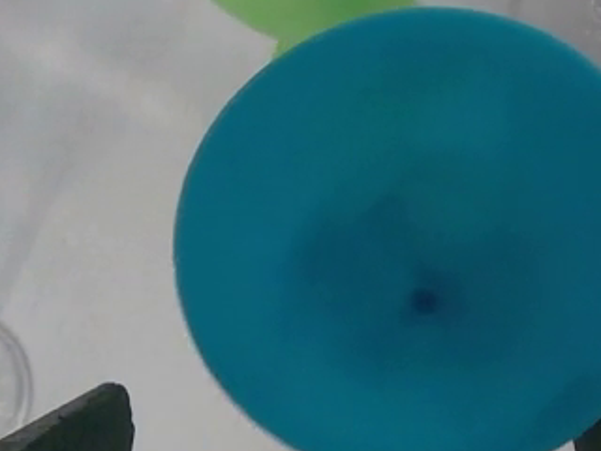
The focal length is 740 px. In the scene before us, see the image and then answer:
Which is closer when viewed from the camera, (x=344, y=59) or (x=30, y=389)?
(x=344, y=59)

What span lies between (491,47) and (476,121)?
0.013 meters

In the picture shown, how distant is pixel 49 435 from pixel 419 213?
0.079m

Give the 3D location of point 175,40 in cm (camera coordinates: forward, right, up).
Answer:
(32.9, -5.3, 7.8)

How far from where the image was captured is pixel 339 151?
14.2 cm

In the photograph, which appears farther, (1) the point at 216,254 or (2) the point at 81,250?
(2) the point at 81,250

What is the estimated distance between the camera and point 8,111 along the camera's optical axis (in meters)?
0.336

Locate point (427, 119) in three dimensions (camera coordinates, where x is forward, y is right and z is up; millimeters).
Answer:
(138, 24, 20)

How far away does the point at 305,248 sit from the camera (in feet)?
0.473

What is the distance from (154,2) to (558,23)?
0.171m

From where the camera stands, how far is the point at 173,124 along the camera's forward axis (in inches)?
12.62

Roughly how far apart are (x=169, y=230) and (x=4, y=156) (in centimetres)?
8.3

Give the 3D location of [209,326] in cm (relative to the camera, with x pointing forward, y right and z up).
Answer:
(13.3, -1.6, -1.8)

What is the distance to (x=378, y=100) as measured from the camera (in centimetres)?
13.7

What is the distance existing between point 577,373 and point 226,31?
9.72 inches

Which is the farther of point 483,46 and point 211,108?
point 211,108

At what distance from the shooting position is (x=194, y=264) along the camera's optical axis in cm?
13.4

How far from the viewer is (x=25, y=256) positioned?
320 mm

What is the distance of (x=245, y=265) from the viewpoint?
0.139 m

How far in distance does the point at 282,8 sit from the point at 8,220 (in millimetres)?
194

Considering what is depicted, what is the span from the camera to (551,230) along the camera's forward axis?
0.444 ft
